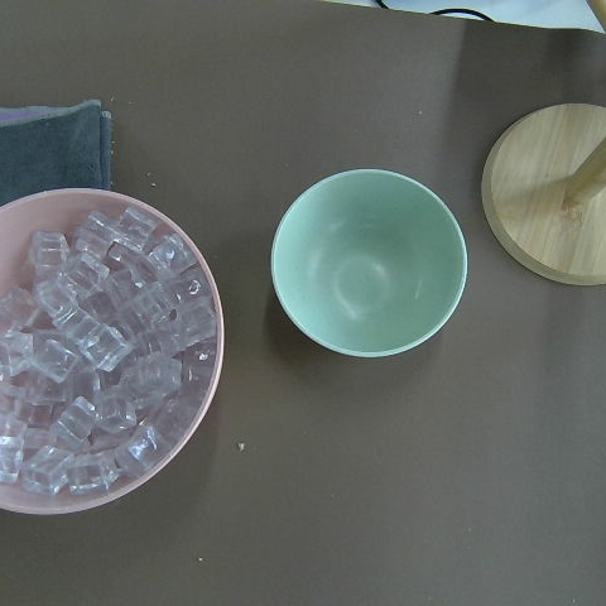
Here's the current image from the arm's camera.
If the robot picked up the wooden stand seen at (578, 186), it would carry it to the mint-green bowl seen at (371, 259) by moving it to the left in the frame.
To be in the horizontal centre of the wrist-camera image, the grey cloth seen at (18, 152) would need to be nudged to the right.
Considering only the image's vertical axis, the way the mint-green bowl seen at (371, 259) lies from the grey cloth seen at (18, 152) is down.
